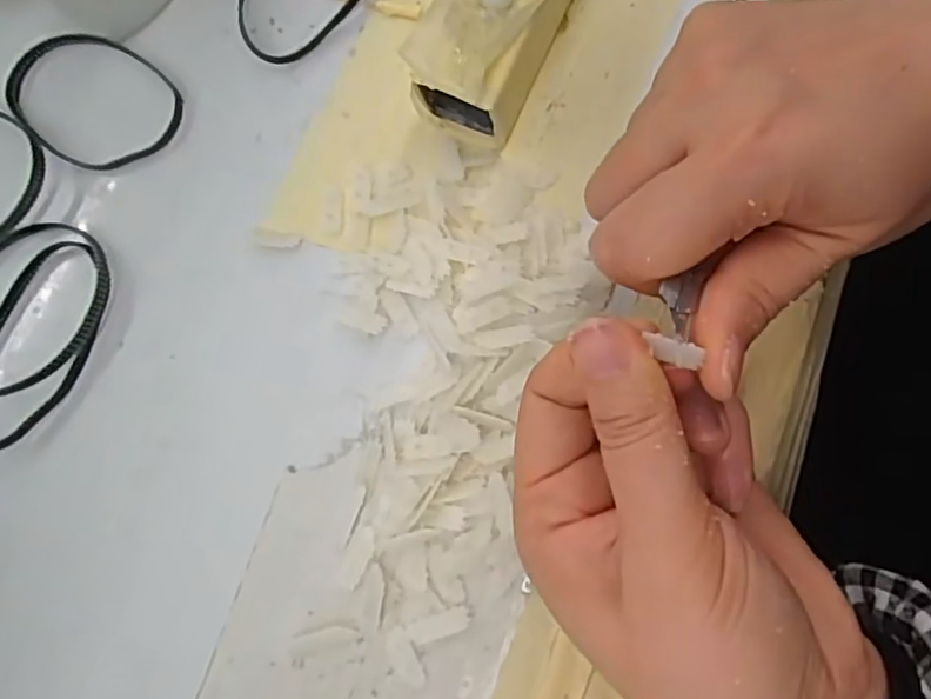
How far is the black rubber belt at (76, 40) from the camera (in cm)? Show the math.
Endpoints: (5, 101), (184, 101)
Real size ~ 6.7 cm
Size in pixels = 184 - 5 = 179 px
Focal length ~ 730 px
Distance = focal length * real size / size in pixels = 730 * 6.7 / 179 = 27.3 cm
